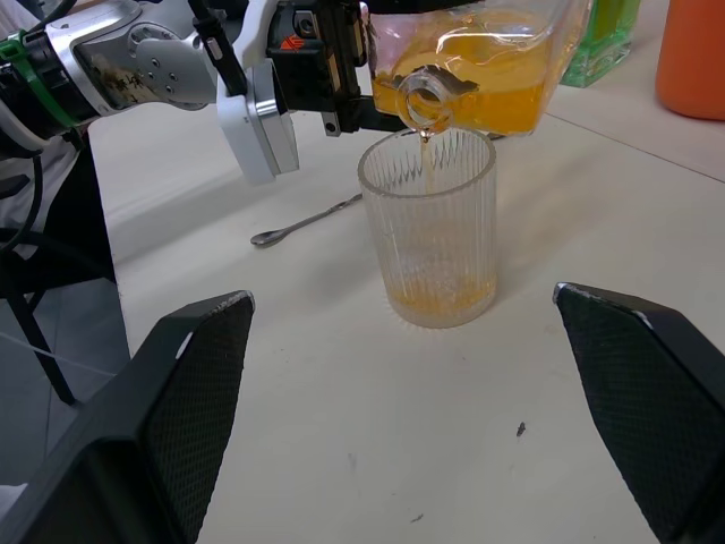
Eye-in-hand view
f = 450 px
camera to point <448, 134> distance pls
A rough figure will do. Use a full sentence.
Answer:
Point <448, 134> is at a depth of 23 cm.
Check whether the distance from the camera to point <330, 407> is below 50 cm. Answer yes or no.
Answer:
yes
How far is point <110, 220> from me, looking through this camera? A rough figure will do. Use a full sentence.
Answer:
Measured from the camera, point <110, 220> is 41 cm away.
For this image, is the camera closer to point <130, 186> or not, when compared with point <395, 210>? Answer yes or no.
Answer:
no
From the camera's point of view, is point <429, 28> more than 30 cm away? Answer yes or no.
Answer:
no
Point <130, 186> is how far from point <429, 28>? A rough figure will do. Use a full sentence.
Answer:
The vector from point <429, 28> to point <130, 186> has a length of 37 cm.
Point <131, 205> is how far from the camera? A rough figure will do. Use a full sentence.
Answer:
The z-distance from the camera to point <131, 205> is 43 cm.
